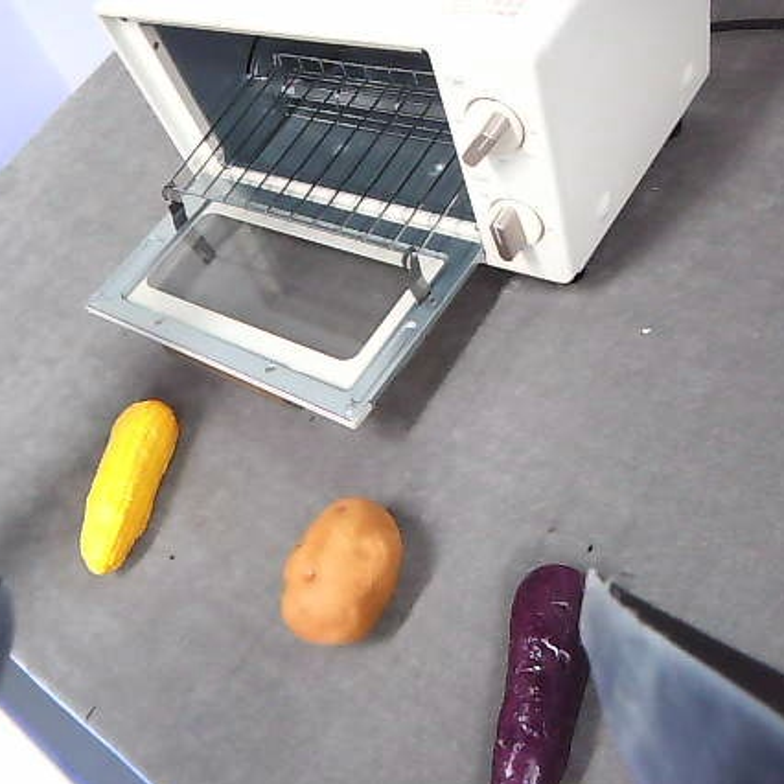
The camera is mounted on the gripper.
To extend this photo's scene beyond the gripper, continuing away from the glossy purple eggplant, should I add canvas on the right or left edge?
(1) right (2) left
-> (2)
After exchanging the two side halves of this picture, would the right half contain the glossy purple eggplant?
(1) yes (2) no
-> (2)
